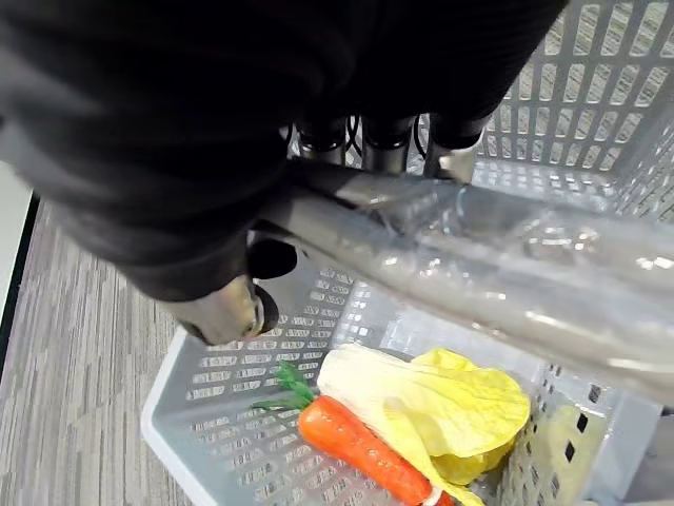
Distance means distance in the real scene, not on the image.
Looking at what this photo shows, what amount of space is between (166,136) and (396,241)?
0.152ft

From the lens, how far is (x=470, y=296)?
61 mm

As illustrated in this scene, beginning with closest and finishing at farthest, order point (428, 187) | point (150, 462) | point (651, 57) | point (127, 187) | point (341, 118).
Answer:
point (127, 187), point (428, 187), point (341, 118), point (651, 57), point (150, 462)

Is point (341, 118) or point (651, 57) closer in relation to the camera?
point (341, 118)

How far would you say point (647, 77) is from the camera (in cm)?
21.3

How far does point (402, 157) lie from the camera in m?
0.124

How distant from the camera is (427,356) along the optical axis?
29.7 cm

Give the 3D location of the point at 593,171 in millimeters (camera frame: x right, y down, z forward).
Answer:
(253, -90, 302)

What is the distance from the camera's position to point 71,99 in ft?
0.132

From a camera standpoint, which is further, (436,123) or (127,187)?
(436,123)

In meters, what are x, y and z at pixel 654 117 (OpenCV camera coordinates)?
(0.243, -0.110, 0.230)

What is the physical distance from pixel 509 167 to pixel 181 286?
37.2cm

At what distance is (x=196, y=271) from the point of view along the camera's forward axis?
7.1 centimetres

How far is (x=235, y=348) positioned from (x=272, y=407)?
7.4cm

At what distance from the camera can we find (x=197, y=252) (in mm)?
66

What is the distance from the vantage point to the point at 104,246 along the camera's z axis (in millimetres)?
60

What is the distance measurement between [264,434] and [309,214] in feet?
0.844

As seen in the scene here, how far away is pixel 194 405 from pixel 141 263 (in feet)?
0.780

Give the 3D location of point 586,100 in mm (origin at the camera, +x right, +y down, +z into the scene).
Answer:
(206, -132, 252)

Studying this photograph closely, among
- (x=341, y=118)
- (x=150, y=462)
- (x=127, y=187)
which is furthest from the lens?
(x=150, y=462)

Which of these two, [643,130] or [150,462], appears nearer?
[643,130]

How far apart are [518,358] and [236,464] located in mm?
272

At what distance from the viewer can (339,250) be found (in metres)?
0.074
